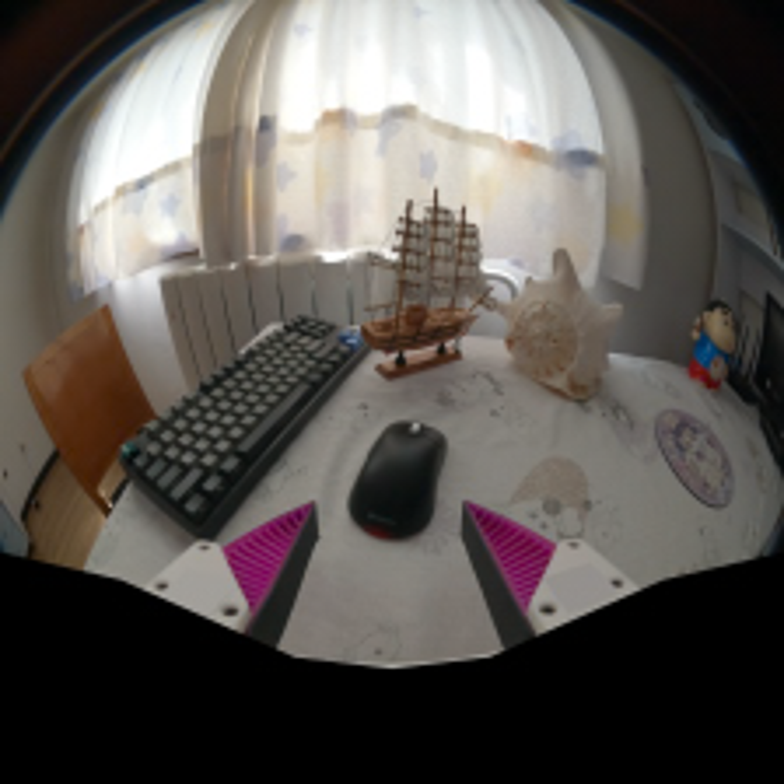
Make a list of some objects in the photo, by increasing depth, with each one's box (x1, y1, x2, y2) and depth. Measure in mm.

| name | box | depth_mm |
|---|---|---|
| black keyboard | [119, 315, 368, 539] | 221 |
| black computer mouse | [350, 420, 448, 539] | 225 |
| wooden model ship | [360, 189, 490, 378] | 349 |
| large white seashell | [497, 248, 623, 399] | 372 |
| white radiator | [161, 252, 518, 388] | 708 |

